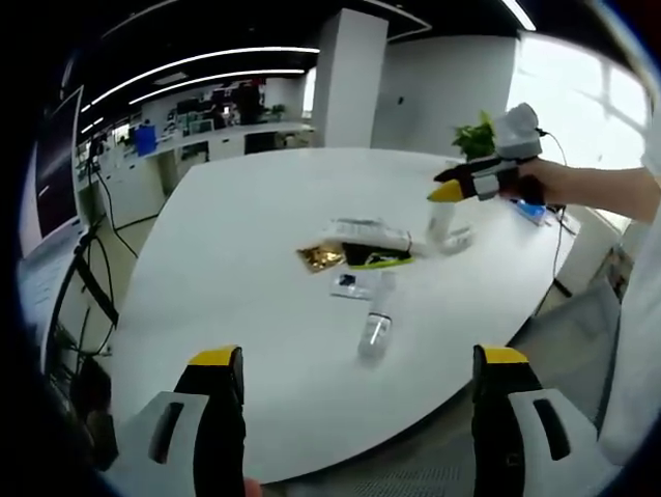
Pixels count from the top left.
The small flat sachet at (350, 284) from the white bottle at (442, 224), distance (centimeters)? Just the number. Answer: 23.9
From this vantage point, how far off is the small flat sachet at (350, 284) (centimeters)? Just the number. Answer: 31.2
Taking the gold sachet at (321, 256) as the reference, how far behind it is the large white counter at (258, 218) in depth (centimeters)? Just the number. Answer: 9.9
The white tube at (370, 232) — depth (centimeters)? Just the number. Answer: 37.2
Who's farther from the camera here, point (283, 168) or the white bottle at (442, 224)? Answer: point (283, 168)
